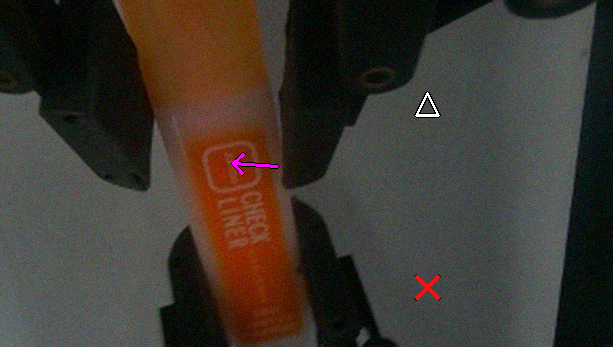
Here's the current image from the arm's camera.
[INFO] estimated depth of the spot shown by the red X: 6.7 inches
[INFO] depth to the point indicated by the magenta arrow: 3.2 inches
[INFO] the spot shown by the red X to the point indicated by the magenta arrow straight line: 4.4 inches
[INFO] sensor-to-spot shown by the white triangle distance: 5.8 inches
